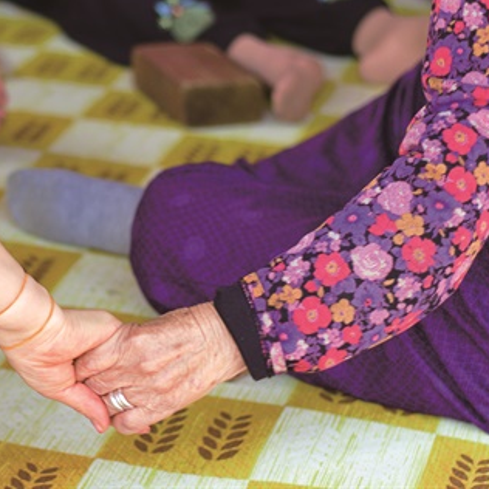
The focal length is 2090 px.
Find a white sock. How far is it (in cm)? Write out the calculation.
Pixel: (73, 208)
Opposite edges: (6, 191), (132, 222)
Size in pixels = sqrt((132 - 6)**2 + (222 - 191)**2) = 130 px
True size ~ 16.2 cm
Distance from the camera = focal length * true size / size in pixels = 2090 * 16.2 / 130 = 260.4 cm
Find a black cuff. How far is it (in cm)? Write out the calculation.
Pixel: (242, 327)
Opposite edges: (225, 287), (263, 378)
Size in pixels = sqrt((263 - 225)**2 + (378 - 287)**2) = 99 px
True size ~ 9.8 cm
Distance from the camera = focal length * true size / size in pixels = 2090 * 9.8 / 99 = 206.9 cm
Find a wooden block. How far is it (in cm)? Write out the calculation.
Pixel: (198, 84)
Opposite edges: (132, 59), (266, 109)
Size in pixels = sqrt((266 - 132)**2 + (109 - 59)**2) = 143 px
True size ~ 20.4 cm
Distance from the camera = focal length * true size / size in pixels = 2090 * 20.4 / 143 = 298.2 cm
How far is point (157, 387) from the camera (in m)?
2.101
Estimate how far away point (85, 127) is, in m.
2.991
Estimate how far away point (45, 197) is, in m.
2.641
